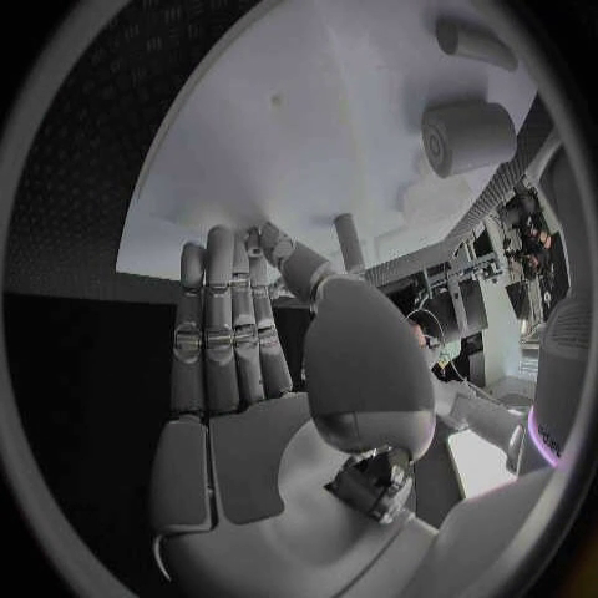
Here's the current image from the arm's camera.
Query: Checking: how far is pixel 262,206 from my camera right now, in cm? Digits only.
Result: 10.2
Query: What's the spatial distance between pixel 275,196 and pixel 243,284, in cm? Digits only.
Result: 4.9
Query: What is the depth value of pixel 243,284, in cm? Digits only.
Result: 10.5
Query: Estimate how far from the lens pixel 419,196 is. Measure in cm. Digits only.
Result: 12.8
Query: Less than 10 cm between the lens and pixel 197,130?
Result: yep
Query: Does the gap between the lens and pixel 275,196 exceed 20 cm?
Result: nope
